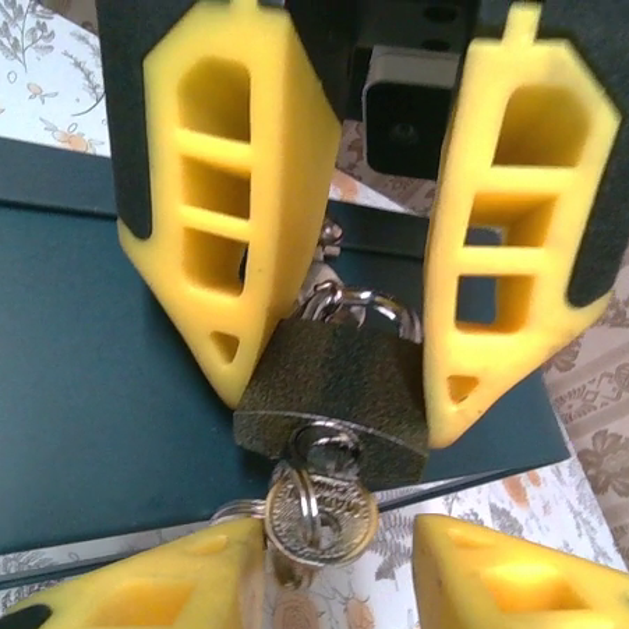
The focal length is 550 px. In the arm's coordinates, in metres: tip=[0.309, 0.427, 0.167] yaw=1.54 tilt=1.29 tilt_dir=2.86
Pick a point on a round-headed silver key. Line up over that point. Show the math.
Round-headed silver key: at (327, 540)
Going straight down, the gripper lands at: (340, 541)
Offset right in the picture ≈ -0.005 m
Offset up in the picture ≈ -0.003 m
Picture right, in the arm's axes = (cos(yaw), sin(yaw)) = (cos(1.54), sin(1.54)) = (0.031, 1.000)
Picture up, in the arm's axes = (-sin(yaw), cos(yaw)) = (-1.000, 0.031)
Move = offset right × picture right + offset up × picture up = -0.005 × (0.031, 1.000) + (-0.003) × (-1.000, 0.031) = (0.003, -0.005) m
New position = tip + move = (0.309, 0.427) + (0.003, -0.005) = (0.312, 0.422) m
Distance to move = √(0.003² + (-0.005)²) = 0.006 m
Lined up before moving (within 0.02 m)? 0.006 < 0.02, so yes
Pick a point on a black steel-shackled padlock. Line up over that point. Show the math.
Black steel-shackled padlock: at (327, 375)
Going straight down, the gripper lands at: (340, 541)
Offset right in the picture ≈ -0.017 m
Offset up in the picture ≈ 0.016 m
Picture right, in the arm's axes = (cos(yaw), sin(yaw)) = (cos(1.54), sin(1.54)) = (0.031, 1.000)
Picture up, in the arm's axes = (-sin(yaw), cos(yaw)) = (-1.000, 0.031)
Move = offset right × picture right + offset up × picture up = -0.017 × (0.031, 1.000) + 0.016 × (-1.000, 0.031) = (-0.017, -0.017) m
New position = tip + move = (0.309, 0.427) + (-0.017, -0.017) = (0.292, 0.410) m
Distance to move = √((-0.017)² + (-0.017)²) = 0.024 m
Lined up before moving (within 0.02 m)? 0.024 ≥ 0.02, so no
